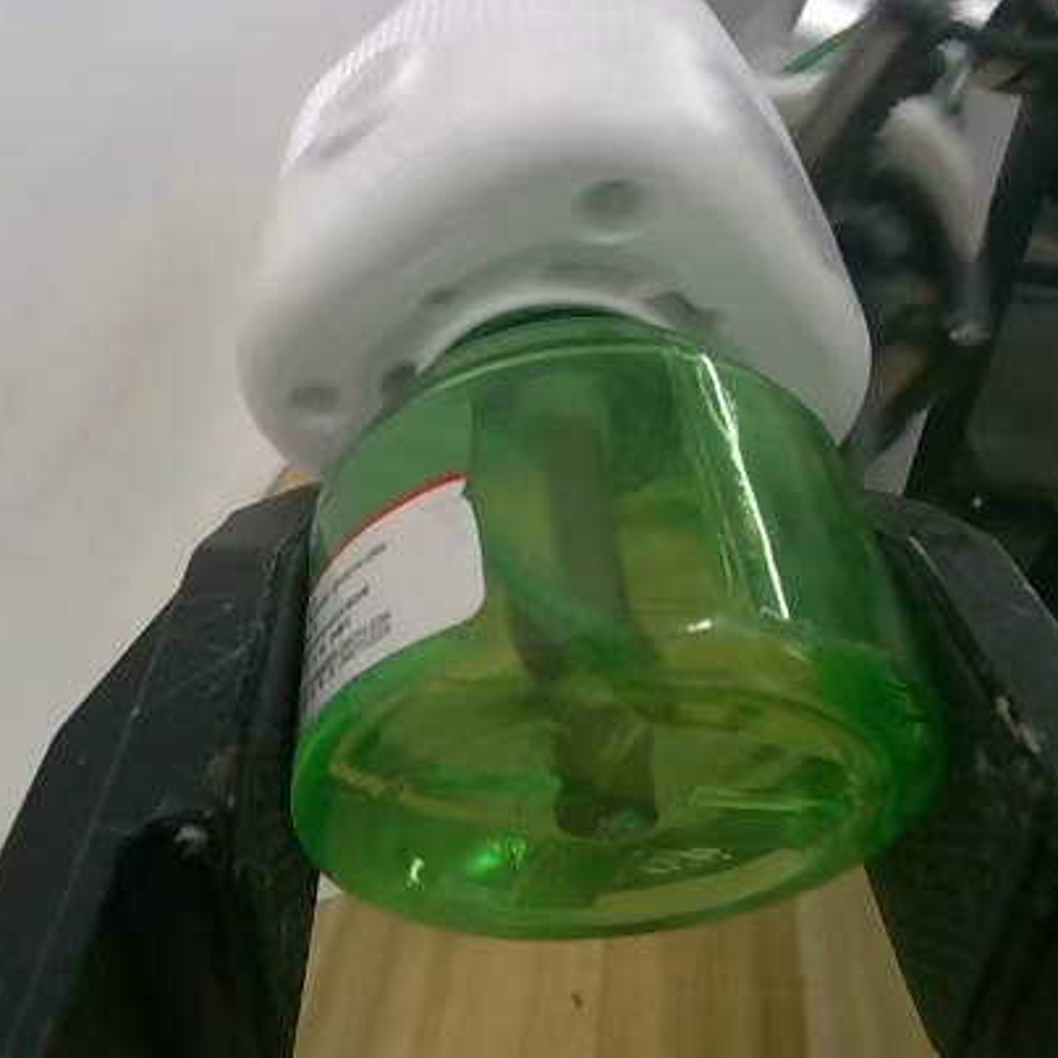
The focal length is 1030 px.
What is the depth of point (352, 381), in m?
0.094
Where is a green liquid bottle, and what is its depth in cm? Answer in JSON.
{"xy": [619, 690], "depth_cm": 6.0}
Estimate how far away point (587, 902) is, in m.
0.074
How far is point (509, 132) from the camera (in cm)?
7.8
